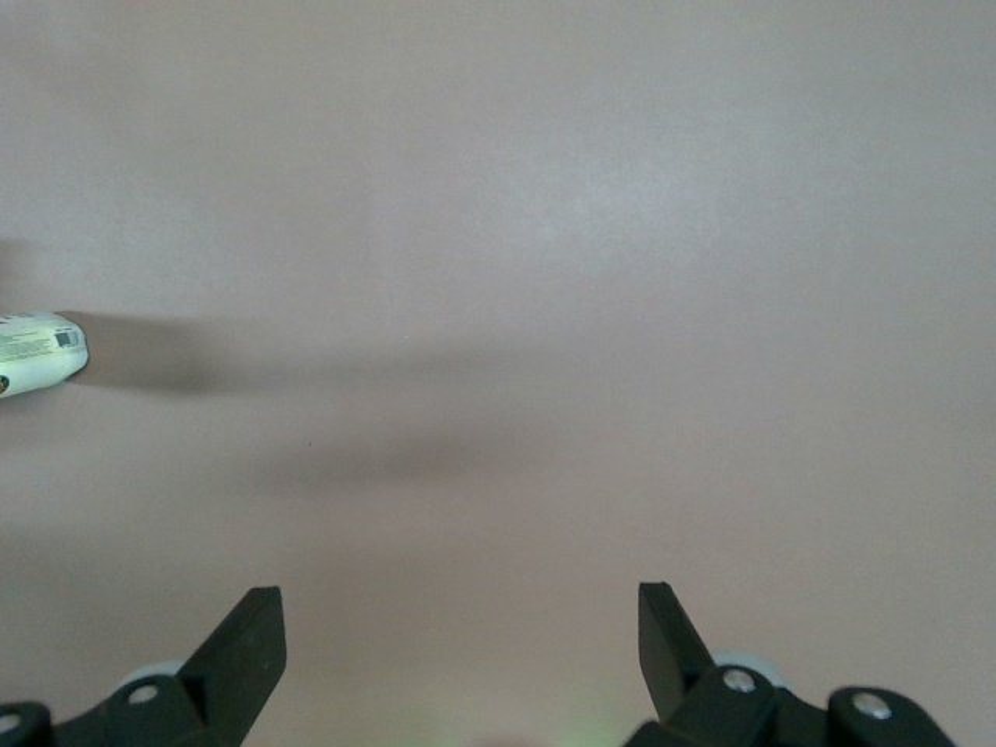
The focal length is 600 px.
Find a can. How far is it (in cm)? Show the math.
Pixel: (41, 355)
Edge pixels: (44, 313), (44, 388)
Apparent size = 388 - 313 = 75 px
Physical size ~ 7.3 cm
Depth = focal length * physical size / apparent size = 600 * 7.3 / 75 = 58.4 cm
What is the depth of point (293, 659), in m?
0.68
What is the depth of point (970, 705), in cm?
66.5
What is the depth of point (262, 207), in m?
0.59
